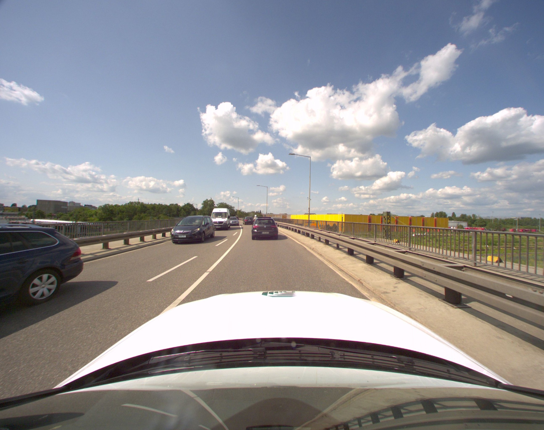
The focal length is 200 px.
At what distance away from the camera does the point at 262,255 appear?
308 inches

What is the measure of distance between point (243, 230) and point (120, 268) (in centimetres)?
1497

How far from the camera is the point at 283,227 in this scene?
23.2m

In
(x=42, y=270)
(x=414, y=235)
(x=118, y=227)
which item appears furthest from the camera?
(x=118, y=227)

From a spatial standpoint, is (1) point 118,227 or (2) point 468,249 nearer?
(2) point 468,249

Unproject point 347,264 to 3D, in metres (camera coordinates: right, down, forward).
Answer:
(2.07, 1.43, 5.86)

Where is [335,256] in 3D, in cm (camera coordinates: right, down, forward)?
(202, 144, 693)

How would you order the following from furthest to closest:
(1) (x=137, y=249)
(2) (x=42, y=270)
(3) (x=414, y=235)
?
(1) (x=137, y=249) > (3) (x=414, y=235) > (2) (x=42, y=270)

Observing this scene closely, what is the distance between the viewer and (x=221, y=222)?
22.4 metres

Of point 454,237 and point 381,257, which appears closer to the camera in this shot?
point 381,257

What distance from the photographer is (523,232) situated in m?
4.45

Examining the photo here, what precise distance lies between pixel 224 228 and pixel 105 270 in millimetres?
16781

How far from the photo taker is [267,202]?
4943cm

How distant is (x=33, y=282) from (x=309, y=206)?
2219cm

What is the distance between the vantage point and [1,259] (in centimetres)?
323

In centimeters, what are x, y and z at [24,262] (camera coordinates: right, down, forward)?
(-429, 81, 348)

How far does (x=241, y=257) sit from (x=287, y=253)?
178 cm

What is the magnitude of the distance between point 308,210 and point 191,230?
1515 centimetres

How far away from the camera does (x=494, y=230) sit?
501cm

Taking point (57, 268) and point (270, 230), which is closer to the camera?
point (57, 268)

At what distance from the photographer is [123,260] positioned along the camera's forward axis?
741 centimetres

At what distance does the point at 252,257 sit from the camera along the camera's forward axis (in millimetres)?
7382

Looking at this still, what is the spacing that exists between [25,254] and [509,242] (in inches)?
386
